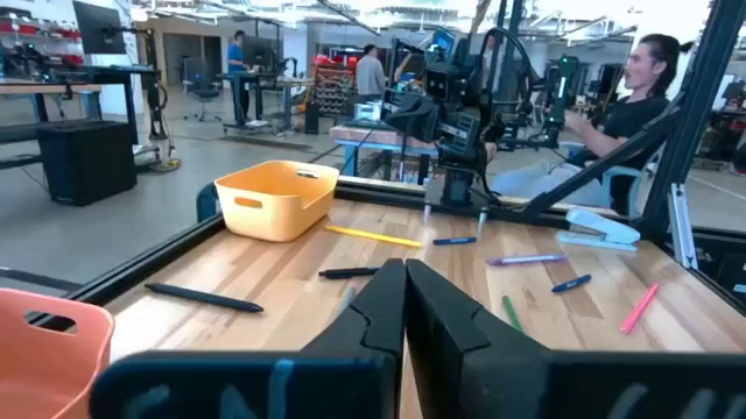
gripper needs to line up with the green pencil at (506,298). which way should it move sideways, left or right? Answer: right
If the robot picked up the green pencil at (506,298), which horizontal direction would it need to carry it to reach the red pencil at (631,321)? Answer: right
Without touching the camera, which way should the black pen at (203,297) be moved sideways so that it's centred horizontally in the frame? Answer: right
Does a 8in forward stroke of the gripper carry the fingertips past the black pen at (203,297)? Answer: No.
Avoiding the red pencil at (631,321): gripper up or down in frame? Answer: up
